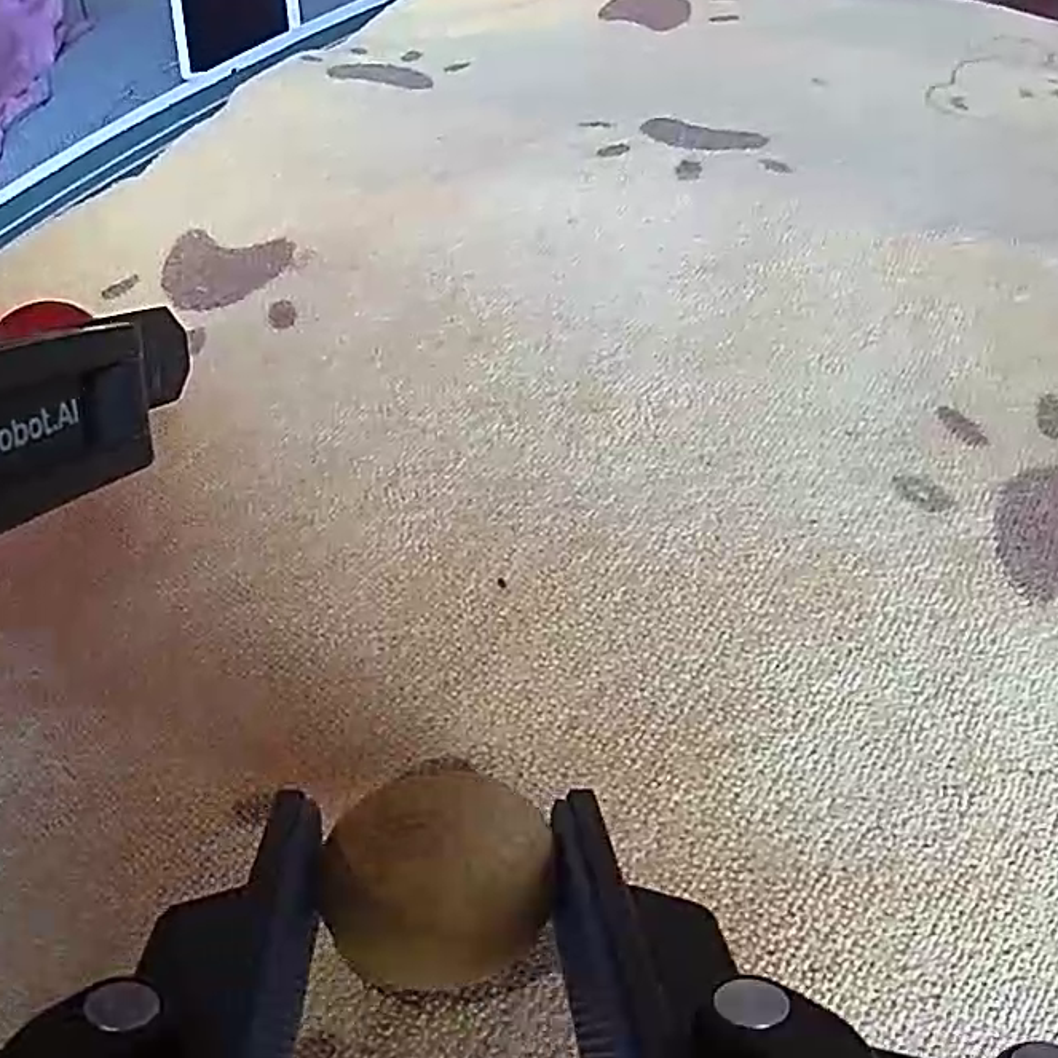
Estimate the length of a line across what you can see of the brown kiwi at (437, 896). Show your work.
Real span: about 3.0 cm
Opposite edges: (437, 761), (437, 993)
Apparent span = 993 - 761 = 232 px
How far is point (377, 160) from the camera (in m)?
0.30
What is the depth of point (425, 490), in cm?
20.2
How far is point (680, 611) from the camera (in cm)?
17.2
